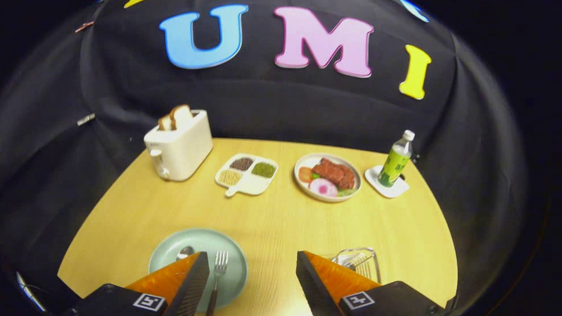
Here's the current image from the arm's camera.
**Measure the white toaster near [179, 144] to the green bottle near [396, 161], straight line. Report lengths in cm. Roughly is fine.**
60 centimetres

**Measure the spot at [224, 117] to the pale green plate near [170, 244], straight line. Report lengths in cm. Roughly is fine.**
58 centimetres

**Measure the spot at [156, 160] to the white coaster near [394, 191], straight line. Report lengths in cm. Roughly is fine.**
73 centimetres

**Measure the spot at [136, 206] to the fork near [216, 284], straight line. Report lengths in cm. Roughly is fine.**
36 centimetres

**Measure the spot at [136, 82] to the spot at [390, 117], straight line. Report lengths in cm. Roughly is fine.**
111 centimetres

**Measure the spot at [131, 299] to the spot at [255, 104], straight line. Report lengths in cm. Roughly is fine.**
72 centimetres

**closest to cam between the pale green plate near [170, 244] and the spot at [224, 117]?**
the pale green plate near [170, 244]

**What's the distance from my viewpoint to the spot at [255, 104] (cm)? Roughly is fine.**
69 centimetres

